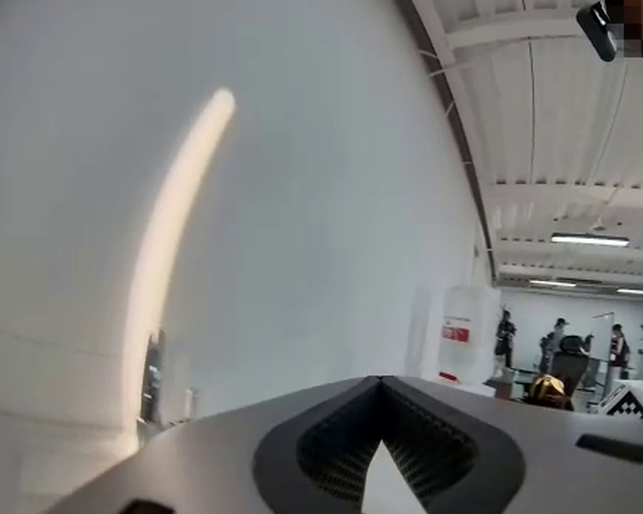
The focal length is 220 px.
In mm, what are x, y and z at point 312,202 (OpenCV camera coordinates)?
(-26, -147, 606)

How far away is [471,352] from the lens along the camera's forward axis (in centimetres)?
74.6

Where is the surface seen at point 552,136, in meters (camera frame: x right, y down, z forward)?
(1.997, -1.186, 1.198)

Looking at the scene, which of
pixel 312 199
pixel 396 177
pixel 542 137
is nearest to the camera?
pixel 312 199

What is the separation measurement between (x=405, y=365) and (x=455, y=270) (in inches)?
45.82

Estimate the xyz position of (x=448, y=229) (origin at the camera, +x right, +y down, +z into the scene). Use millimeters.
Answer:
(968, -233, 1532)

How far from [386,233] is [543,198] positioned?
8.933 ft

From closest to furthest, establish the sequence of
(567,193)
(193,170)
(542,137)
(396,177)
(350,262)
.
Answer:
(193,170) < (350,262) < (396,177) < (542,137) < (567,193)

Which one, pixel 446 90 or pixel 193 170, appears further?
pixel 446 90

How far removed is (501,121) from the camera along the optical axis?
1.397 m

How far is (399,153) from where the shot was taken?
0.935 m

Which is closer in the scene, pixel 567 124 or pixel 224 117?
pixel 224 117

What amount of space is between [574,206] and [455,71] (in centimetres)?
261.2

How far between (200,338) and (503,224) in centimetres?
419.4

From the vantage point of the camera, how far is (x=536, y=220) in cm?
241.2

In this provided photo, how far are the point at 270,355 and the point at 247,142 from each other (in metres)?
0.485

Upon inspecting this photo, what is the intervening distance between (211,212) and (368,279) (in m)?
0.553

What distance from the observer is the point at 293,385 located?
1.835 ft

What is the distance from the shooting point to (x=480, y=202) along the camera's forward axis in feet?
7.808

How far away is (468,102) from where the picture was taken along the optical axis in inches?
49.36

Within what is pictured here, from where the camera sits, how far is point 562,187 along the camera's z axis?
62.41 inches

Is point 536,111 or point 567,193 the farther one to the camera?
point 567,193

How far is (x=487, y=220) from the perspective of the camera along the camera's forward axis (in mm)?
2675
